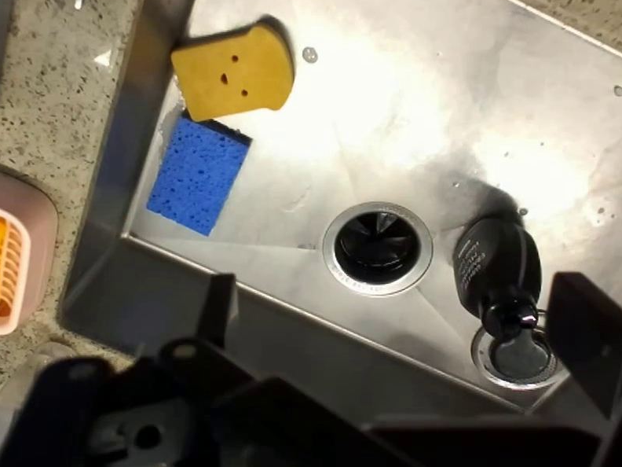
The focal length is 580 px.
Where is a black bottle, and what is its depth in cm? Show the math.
Pixel: (496, 262)
Edges: (456, 285), (540, 272)
Apparent size = sqrt((540 - 456)^2 + (285 - 272)^2) = 85 px
Actual size: about 8.0 cm
Distance from the camera = focal length * actual size / apparent size = 580 * 8.0 / 85 = 54.6 cm
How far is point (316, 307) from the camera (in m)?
0.657
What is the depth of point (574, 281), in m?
0.149
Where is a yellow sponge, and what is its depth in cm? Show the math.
Pixel: (235, 70)
Edges: (182, 93), (291, 58)
Apparent size = sqrt((291 - 182)^2 + (93 - 58)^2) = 114 px
Actual size: about 10.7 cm
Distance from the camera = focal length * actual size / apparent size = 580 * 10.7 / 114 = 54.4 cm
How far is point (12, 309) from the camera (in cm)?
45.3
